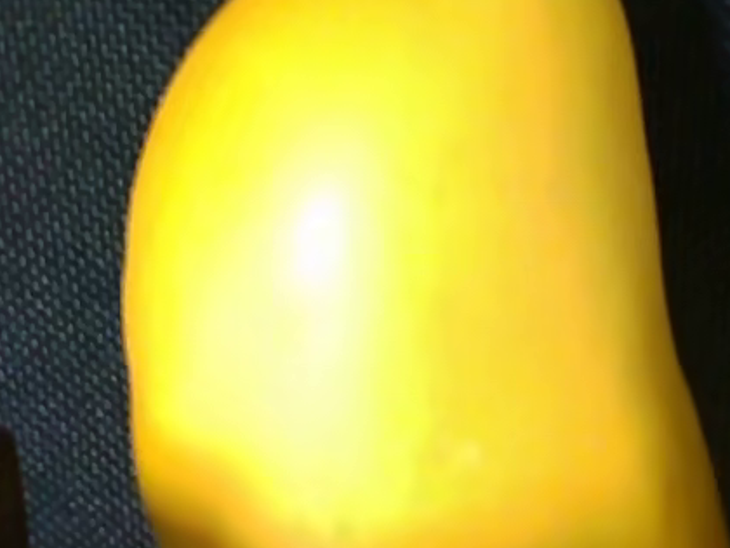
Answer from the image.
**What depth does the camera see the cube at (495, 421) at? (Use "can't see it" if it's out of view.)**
can't see it

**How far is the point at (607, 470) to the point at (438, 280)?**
2.4 cm

